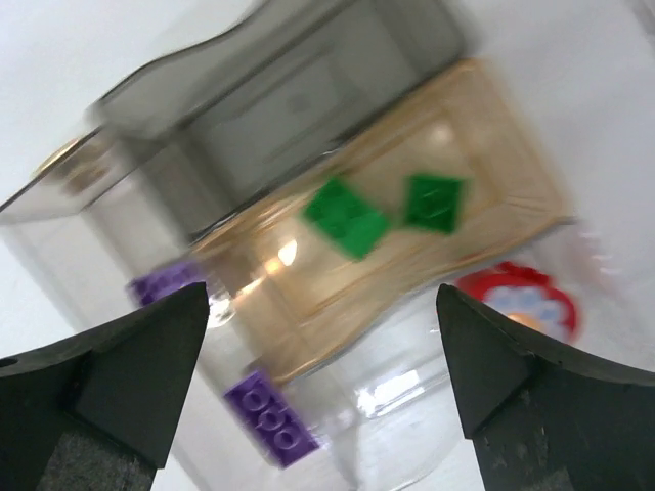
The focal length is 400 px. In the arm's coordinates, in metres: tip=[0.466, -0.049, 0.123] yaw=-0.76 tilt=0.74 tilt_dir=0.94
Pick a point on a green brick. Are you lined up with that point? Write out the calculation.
Green brick: pixel (345, 217)
Going straight down, the gripper lands at: (345, 256)
Gap right in the image ≈ -0.001 m
Gap up in the image ≈ 0.023 m
Image right, in the arm's axes = (cos(yaw), sin(yaw)) = (cos(-0.76), sin(-0.76)) = (0.725, -0.689)
Image up, in the arm's axes = (-sin(yaw), cos(yaw)) = (0.689, 0.725)
Move = gap right × image right + gap up × image up = -0.001 × (0.725, -0.689) + 0.023 × (0.689, 0.725) = (0.015, 0.017) m
Target = tip + move = (0.466, -0.049) + (0.015, 0.017) = (0.481, -0.032) m
Distance to move = √(0.015² + 0.017²) = 0.023 m
Lined up (within 0.02 m)? 0.023 ≥ 0.02, so no
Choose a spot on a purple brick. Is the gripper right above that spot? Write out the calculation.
Purple brick: pixel (271, 426)
Going straight down, the gripper lands at: (345, 256)
Gap right in the image ≈ -0.047 m
Gap up in the image ≈ -0.110 m
Image right, in the arm's axes = (cos(yaw), sin(yaw)) = (cos(-0.76), sin(-0.76)) = (0.725, -0.689)
Image up, in the arm's axes = (-sin(yaw), cos(yaw)) = (0.689, 0.725)
Move = gap right × image right + gap up × image up = -0.047 × (0.725, -0.689) + (-0.110) × (0.689, 0.725) = (-0.110, -0.047) m
Target = tip + move = (0.466, -0.049) + (-0.110, -0.047) = (0.356, -0.096) m
Distance to move = √((-0.110)² + (-0.047)²) = 0.120 m
Lined up (within 0.02 m)? 0.120 ≥ 0.02, so no
